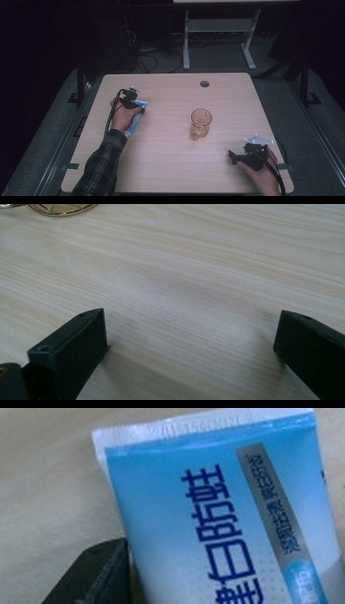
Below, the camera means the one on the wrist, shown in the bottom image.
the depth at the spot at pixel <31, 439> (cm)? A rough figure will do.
About 13 centimeters
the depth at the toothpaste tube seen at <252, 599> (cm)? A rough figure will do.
About 9 centimeters
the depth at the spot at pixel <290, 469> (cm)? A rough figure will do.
About 10 centimeters
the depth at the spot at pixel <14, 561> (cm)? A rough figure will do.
About 12 centimeters
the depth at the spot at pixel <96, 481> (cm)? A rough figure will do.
About 12 centimeters
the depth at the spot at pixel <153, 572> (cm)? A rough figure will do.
About 9 centimeters
